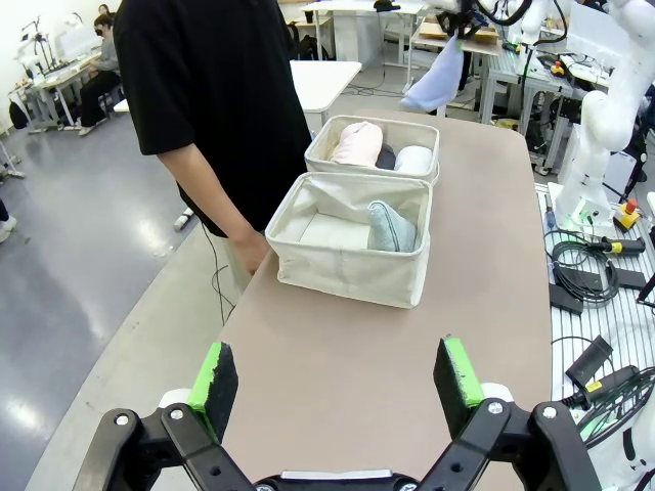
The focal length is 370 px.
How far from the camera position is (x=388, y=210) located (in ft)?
1.91

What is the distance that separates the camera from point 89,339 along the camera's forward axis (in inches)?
65.72

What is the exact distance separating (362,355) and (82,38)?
5.66 metres

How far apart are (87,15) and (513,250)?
5796 mm

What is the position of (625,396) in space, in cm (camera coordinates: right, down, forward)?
(65.1, 32.0, 56.6)

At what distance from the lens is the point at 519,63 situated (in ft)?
6.40

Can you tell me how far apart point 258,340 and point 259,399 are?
114mm

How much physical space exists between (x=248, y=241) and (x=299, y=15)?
3.85 meters

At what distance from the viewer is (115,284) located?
1.93m

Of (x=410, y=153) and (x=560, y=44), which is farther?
(x=560, y=44)

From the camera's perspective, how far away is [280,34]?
722 millimetres

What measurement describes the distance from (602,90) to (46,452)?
145.58 inches

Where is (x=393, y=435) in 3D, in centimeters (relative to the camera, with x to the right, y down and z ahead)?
(10.3, 28.2, 50.6)

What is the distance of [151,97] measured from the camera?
56.1 centimetres

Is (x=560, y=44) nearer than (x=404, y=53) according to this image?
Yes

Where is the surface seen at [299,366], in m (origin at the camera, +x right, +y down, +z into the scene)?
(-0.044, 0.197, 0.598)

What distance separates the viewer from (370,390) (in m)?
0.56

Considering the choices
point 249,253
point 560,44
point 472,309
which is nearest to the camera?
point 472,309

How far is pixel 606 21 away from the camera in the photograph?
4.700 feet

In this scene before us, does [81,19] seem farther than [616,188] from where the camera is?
Yes

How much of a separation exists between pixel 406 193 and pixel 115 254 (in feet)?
6.72

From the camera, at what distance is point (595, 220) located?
0.94 meters

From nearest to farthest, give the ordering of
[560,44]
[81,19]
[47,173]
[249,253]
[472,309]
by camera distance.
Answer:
[472,309], [249,253], [560,44], [47,173], [81,19]
